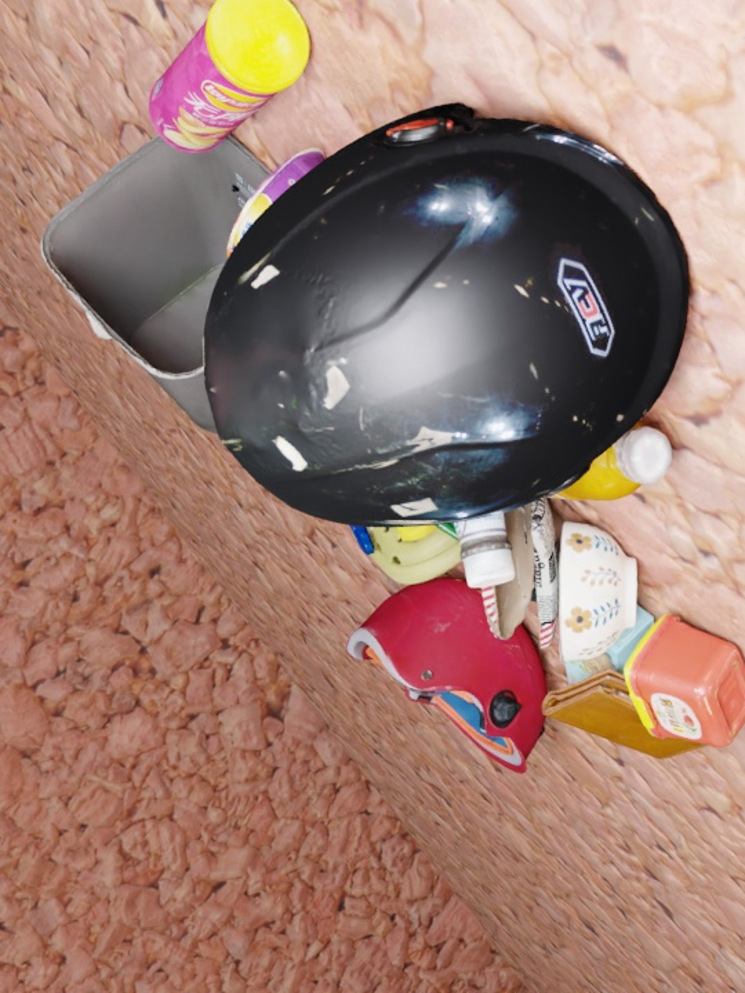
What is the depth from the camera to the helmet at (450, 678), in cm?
137.5
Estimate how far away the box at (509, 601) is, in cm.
103.4
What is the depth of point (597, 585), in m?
0.993
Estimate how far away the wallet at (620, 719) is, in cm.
110.5
